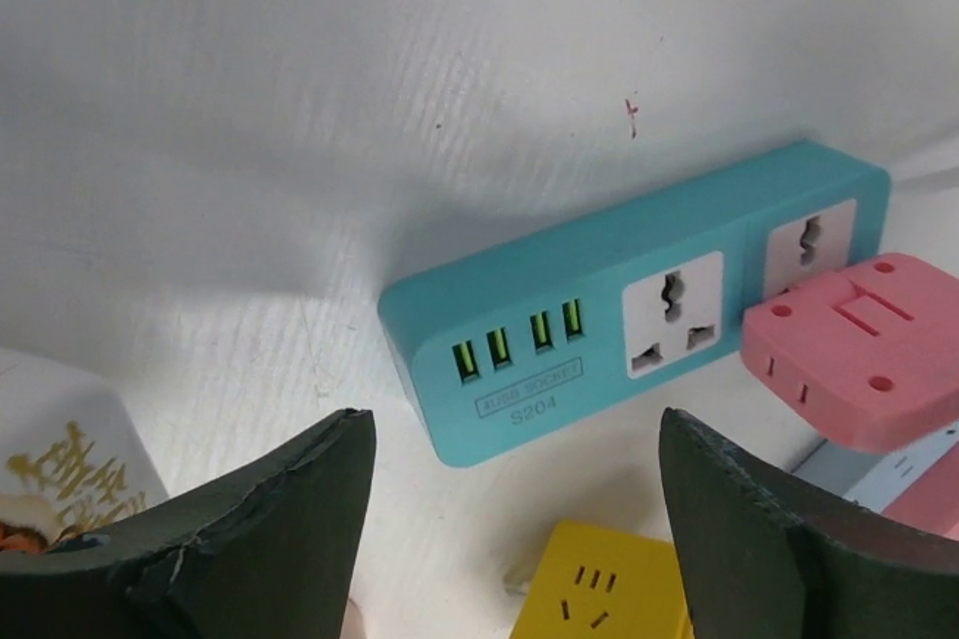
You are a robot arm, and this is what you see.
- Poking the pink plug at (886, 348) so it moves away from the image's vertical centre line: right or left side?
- Left.
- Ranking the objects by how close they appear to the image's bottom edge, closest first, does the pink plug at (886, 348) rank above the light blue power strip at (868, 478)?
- No.
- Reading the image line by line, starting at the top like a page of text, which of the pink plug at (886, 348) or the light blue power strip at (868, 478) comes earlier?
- The pink plug.
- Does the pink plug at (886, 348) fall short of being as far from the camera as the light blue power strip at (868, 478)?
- Yes.
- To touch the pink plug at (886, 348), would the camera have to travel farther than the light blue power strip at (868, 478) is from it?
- No.
